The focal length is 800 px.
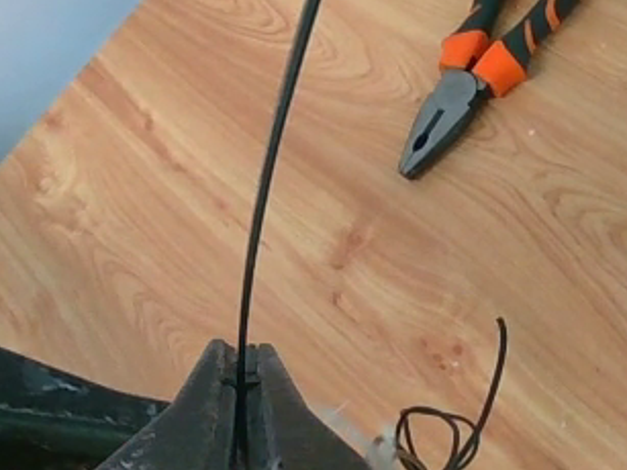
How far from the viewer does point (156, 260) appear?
0.529 meters

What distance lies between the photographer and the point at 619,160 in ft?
1.361

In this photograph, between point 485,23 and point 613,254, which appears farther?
point 485,23

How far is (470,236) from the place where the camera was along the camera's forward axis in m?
0.434

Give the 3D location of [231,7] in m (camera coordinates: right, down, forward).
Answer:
(-0.062, -0.172, 0.601)

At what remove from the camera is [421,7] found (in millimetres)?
516

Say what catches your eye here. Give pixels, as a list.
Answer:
- zip tie (305, 37)

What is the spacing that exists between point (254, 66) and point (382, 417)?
27.3 cm

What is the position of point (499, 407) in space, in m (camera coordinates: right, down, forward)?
(0.089, 0.083, 0.388)

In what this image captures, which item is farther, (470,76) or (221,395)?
(470,76)

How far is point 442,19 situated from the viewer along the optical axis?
0.504 metres

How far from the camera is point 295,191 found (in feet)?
1.642

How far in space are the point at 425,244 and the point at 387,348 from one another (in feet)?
0.203

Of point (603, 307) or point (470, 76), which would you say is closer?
point (603, 307)

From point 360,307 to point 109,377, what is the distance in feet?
0.582

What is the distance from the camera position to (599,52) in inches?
17.58

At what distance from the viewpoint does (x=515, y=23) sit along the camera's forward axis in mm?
475

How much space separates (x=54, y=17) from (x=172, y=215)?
0.792 feet
